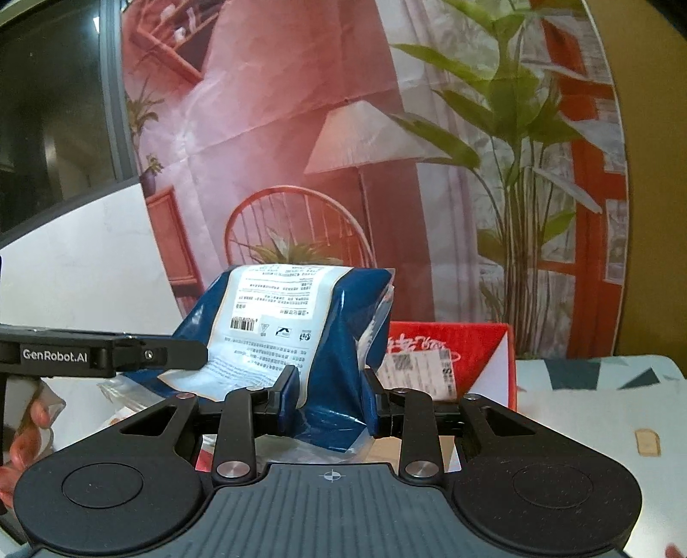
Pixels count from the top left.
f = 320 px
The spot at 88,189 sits 1010 millimeters from the camera.
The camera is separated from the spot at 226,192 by 745 millimeters.
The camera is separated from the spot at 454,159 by 487 millimeters.
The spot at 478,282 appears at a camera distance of 565 millimeters.
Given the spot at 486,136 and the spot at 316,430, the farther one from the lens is the spot at 486,136.
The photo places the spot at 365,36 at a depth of 440 millimeters.
